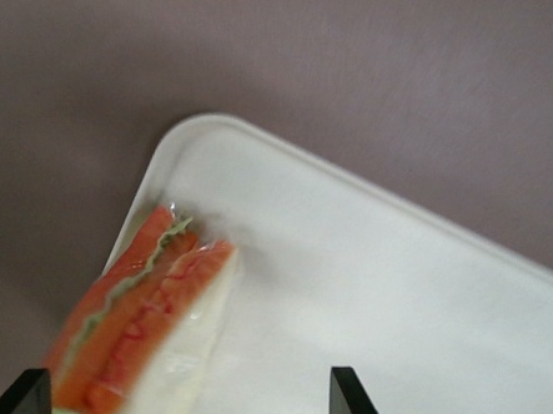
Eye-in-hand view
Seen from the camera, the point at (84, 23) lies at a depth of 24.9 cm.
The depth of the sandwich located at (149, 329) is 22.8 cm.
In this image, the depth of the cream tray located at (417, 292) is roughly 28.6 cm.
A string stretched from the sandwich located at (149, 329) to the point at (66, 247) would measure 8.9 cm.
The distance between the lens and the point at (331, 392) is 14.8 cm.
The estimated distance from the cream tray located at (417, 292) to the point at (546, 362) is 9.1 cm.
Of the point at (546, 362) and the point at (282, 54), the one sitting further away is the point at (546, 362).
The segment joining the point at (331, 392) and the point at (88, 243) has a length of 18.6 cm.
